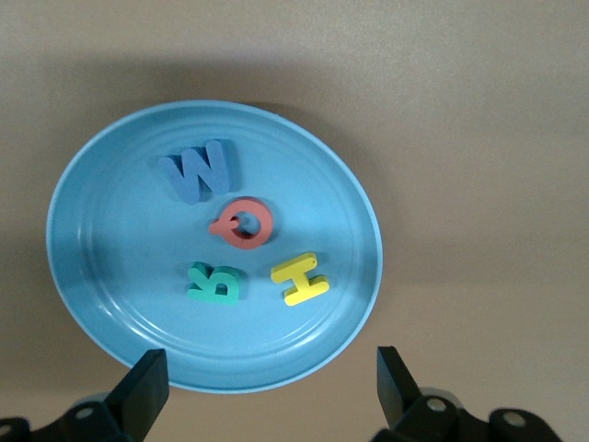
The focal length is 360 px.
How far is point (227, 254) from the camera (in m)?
0.231
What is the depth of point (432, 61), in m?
0.192
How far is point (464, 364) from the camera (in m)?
0.275
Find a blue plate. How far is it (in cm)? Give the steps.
Location: (125, 239)
Endpoints: (60, 179), (369, 312)
Span in the image = √((369 − 60)² + (312 − 179)²) = 336 px
True span ≈ 19.2 cm
Depth = focal length × true span ÷ span in the image = 360 × 19.2 ÷ 336 = 20.6 cm
